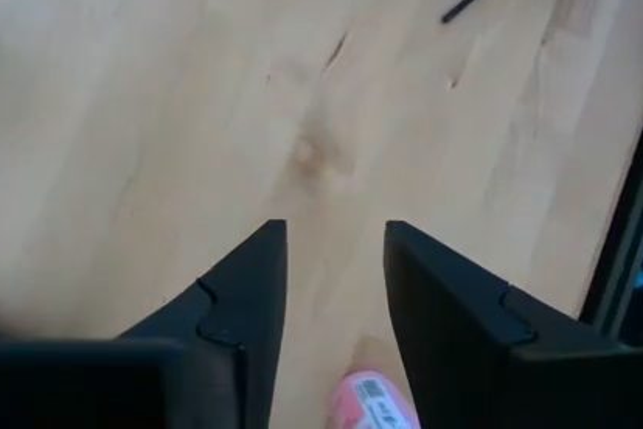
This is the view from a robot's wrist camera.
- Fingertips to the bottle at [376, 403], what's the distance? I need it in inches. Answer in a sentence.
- The gap is 8.7 inches.
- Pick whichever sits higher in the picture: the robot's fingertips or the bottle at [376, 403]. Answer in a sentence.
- In the picture, the robot's fingertips appear higher than the bottle at [376, 403].
